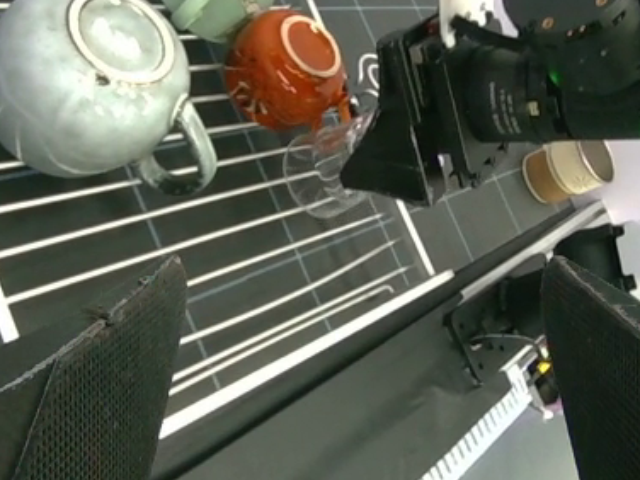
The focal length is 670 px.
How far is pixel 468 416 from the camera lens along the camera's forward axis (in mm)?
584

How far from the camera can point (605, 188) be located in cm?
87.2

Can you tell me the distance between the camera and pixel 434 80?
34.6 cm

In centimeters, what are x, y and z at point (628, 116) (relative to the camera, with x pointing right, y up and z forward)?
(14.5, 5.8, 30.0)

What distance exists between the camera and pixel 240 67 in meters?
0.458

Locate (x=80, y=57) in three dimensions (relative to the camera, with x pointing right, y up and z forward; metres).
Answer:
(-0.109, 0.084, 0.311)

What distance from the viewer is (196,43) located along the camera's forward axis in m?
0.522

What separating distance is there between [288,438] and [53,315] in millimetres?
174

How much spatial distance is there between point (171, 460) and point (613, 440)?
1.161 ft

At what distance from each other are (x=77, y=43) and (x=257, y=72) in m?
0.156

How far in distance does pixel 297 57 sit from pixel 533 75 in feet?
0.584

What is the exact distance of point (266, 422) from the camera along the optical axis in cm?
46.2

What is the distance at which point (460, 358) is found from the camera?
59.9 centimetres

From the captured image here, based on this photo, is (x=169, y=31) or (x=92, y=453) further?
(x=169, y=31)

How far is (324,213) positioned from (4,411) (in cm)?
42.0

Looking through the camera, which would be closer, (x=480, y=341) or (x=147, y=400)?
(x=147, y=400)

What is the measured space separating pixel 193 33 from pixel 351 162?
0.155 m

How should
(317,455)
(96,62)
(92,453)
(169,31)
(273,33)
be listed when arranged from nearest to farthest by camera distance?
(92,453)
(96,62)
(169,31)
(273,33)
(317,455)

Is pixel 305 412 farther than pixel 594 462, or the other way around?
pixel 305 412

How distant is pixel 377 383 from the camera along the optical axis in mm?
532

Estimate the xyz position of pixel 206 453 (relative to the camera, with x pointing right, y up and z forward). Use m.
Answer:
(-0.070, -0.133, 0.434)

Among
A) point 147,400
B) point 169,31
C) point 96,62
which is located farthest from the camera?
point 169,31

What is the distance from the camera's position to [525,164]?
0.783 m
